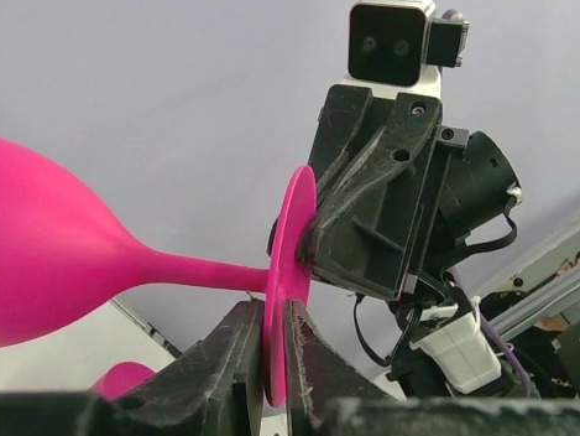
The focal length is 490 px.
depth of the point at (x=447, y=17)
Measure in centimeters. 25.5cm.
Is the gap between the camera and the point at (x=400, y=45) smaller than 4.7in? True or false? False.
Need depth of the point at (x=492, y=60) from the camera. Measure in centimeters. 72.4cm.
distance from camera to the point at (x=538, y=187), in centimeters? 80.3cm.
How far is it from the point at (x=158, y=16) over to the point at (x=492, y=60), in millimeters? 482mm.
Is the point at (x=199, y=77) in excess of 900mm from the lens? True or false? False.
